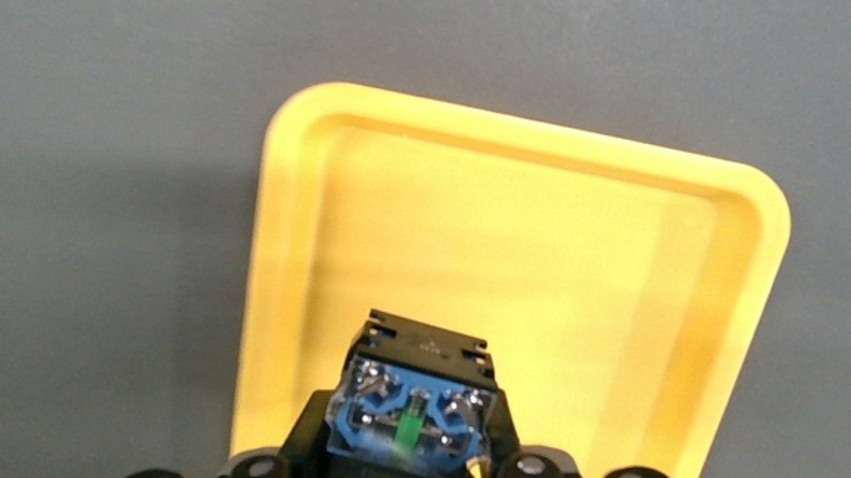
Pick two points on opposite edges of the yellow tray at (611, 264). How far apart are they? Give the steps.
True span ≈ 26.7 cm
Opposite edges: (252, 264), (757, 319)
Span in the image = √((757 − 252)² + (319 − 264)²) = 508 px
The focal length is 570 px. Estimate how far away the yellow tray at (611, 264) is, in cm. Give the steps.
Distance from the camera = focal length × true span / span in the image = 570 × 26.7 / 508 = 30.0 cm
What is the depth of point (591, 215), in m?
0.310
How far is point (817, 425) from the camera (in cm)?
34.7
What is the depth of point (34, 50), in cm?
29.0
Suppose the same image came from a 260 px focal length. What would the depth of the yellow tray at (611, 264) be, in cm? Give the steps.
Distance from the camera = focal length × true span / span in the image = 260 × 26.7 / 508 = 13.7 cm
